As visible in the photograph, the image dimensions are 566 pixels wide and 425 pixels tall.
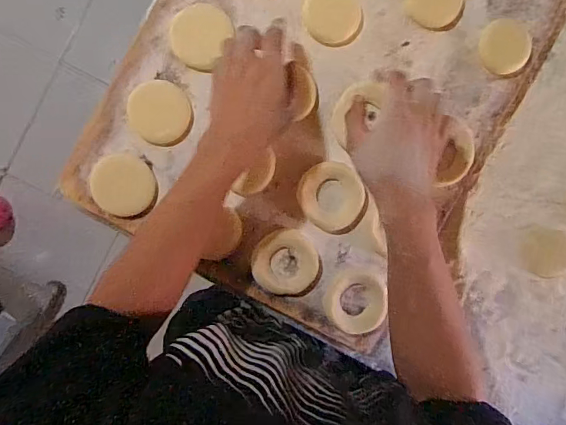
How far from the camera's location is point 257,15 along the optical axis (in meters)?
0.51

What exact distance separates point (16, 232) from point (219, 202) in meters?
1.34

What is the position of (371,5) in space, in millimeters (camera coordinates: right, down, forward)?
(104, -244, 517)

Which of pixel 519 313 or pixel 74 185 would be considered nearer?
pixel 74 185

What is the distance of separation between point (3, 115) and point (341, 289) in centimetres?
157.4

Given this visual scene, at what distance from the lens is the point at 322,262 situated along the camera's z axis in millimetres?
539

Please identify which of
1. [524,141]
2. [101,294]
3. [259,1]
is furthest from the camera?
[524,141]

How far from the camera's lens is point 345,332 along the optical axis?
1.789 feet

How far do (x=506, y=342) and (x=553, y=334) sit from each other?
7.0 cm

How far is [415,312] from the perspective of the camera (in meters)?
0.44

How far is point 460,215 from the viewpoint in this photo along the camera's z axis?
56.4 centimetres

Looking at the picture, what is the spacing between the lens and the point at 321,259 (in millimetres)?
539

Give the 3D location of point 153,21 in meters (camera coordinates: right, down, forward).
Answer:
(-0.150, -0.221, 0.509)

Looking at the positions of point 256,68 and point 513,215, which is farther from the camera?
point 513,215

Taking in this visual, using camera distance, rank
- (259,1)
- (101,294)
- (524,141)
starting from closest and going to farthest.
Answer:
(101,294) → (259,1) → (524,141)

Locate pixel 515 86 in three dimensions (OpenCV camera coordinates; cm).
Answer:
(28.6, -15.4, 54.0)

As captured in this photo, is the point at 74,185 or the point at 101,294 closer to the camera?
the point at 101,294

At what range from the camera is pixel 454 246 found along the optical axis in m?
0.56

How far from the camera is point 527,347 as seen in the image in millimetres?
598

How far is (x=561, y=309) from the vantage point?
0.60 metres

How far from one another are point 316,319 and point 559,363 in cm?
35.2

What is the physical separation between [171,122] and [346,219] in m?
0.24

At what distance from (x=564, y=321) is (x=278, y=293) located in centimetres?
40.0
